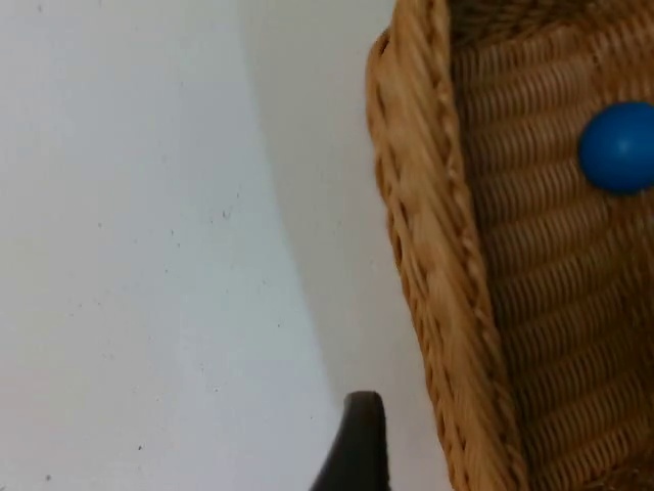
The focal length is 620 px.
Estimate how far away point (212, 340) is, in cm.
24.9
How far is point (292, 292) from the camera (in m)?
0.268
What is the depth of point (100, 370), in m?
0.228
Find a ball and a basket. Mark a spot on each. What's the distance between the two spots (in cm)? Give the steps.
Ball: pixel (621, 147), depth: about 31.6 cm
Basket: pixel (429, 256), depth: about 24.2 cm
Difference in the image plane: about 12.0 cm
Depth difference = 31.6 - 24.2 = 7.4 cm
Distance = sqrt(difference in the image plane^2 + depth difference^2) = sqrt(12.0^2 + 7.4^2) = 14.1 cm
